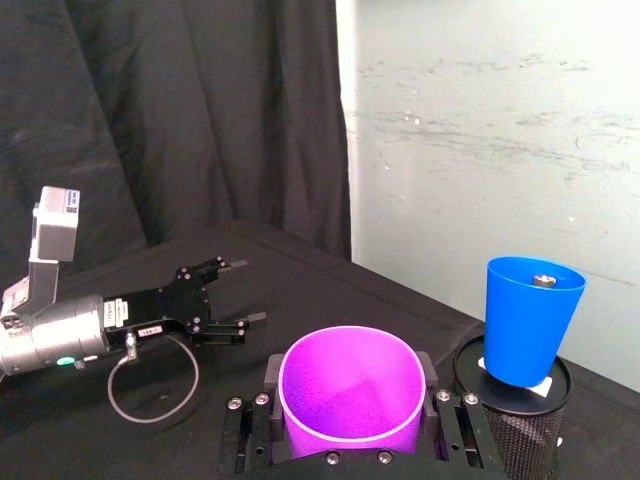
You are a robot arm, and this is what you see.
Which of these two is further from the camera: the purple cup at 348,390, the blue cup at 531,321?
blue cup
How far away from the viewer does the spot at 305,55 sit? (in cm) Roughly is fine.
84
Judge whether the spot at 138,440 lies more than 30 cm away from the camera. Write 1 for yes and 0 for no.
1
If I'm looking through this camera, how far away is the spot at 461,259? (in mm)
866
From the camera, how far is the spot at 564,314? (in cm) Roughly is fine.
26
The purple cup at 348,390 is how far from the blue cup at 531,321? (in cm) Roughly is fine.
16
